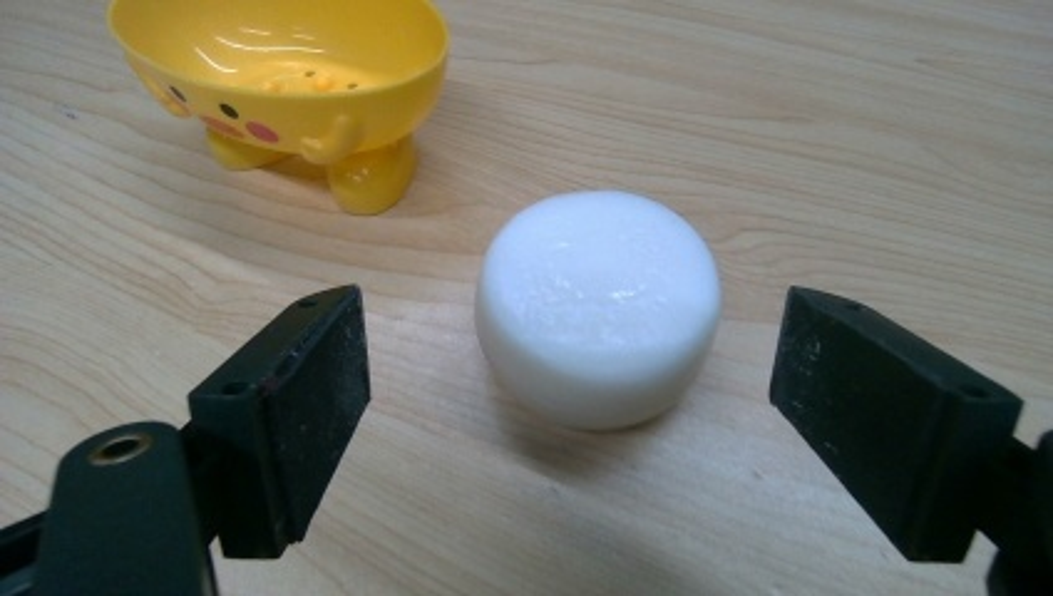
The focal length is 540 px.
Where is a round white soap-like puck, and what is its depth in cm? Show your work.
Location: (597, 299)
Edges: (475, 310), (718, 310)
Size in the image = 718 − 475 = 243 px
Real size ≈ 6.2 cm
Distance from the camera = focal length × real size / size in the image = 540 × 6.2 / 243 = 13.8 cm
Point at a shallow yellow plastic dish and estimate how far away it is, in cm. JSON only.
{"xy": [304, 78], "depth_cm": 21.0}
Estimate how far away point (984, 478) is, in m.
0.066
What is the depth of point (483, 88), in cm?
24.0
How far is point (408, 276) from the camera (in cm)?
18.4
